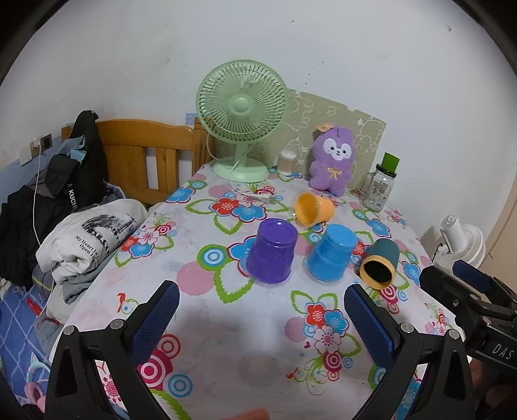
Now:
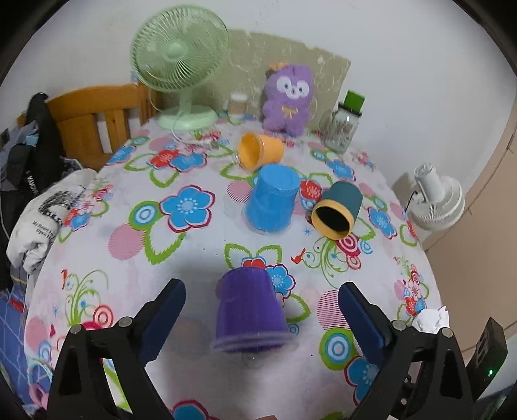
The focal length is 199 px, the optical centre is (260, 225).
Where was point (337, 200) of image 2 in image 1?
[382, 255]
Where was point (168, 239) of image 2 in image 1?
[238, 282]
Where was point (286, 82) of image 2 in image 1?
[332, 144]
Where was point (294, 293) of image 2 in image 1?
[348, 333]
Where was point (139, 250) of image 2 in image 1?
[210, 289]
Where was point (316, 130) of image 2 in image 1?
[355, 190]
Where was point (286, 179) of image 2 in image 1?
[346, 237]
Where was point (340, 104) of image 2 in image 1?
[378, 166]
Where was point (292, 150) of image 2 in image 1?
[337, 210]
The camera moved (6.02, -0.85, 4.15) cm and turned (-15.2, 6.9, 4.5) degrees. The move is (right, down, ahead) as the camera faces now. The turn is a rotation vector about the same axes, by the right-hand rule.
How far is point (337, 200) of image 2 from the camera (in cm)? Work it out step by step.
In image 1: (382, 255)
Lens distortion: too large to triangulate
Depth by eye ≈ 27.4 cm
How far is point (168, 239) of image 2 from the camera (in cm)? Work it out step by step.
In image 1: (238, 282)
Lens distortion: too large to triangulate
Depth by eye ≈ 24.2 cm
